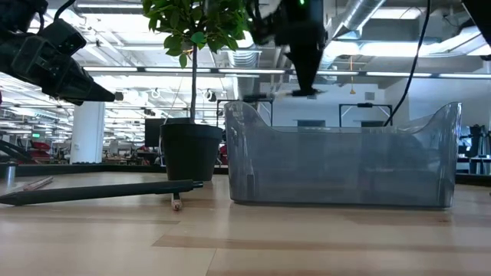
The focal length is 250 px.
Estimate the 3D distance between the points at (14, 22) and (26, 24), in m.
0.01
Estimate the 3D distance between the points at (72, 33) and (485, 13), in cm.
62.8
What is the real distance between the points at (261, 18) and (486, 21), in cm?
34.1
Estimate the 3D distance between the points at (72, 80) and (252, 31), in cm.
29.2
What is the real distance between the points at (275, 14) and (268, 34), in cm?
2.9
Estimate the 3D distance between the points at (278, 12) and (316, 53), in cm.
8.1
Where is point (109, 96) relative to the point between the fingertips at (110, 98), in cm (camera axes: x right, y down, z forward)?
0.0, -0.2, -0.5
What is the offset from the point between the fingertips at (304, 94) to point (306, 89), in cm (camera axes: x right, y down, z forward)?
-0.1, -0.6, -1.4
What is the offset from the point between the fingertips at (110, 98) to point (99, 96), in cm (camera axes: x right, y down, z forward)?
-1.3, -0.1, -1.2
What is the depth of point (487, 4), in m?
0.36
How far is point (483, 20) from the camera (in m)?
0.38
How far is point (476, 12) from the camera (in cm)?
38.2
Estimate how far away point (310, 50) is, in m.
0.35
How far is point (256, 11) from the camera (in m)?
0.35
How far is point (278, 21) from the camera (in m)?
0.36
